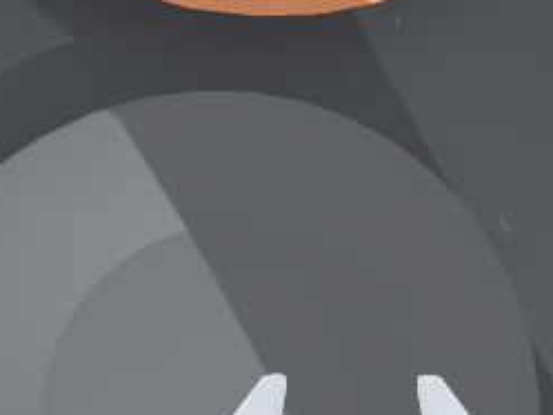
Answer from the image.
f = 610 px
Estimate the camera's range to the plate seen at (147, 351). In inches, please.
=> 7.5 in
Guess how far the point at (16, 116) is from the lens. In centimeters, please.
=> 21.0 cm
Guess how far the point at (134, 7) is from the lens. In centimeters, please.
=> 22.4 cm
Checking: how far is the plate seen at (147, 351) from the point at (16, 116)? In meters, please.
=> 0.087 m
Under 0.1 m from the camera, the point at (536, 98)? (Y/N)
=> N
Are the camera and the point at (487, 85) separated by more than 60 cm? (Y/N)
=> N
